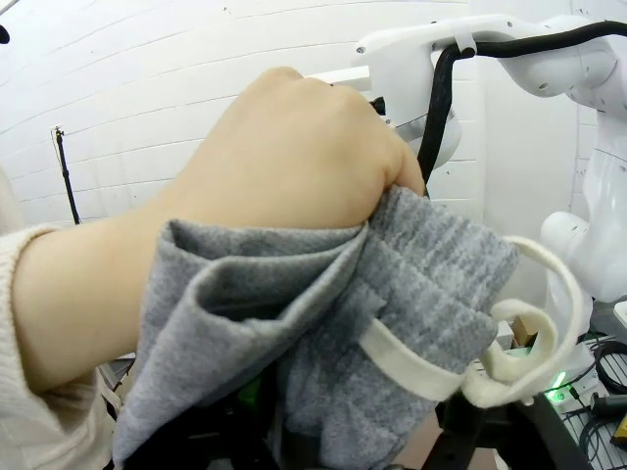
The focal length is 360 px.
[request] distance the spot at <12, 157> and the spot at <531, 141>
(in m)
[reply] 3.19
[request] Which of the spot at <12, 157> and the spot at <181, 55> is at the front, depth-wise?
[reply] spot at <181, 55>
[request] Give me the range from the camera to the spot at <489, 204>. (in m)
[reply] 1.55
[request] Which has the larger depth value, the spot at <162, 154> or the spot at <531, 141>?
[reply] spot at <162, 154>
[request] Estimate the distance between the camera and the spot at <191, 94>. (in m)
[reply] 1.56
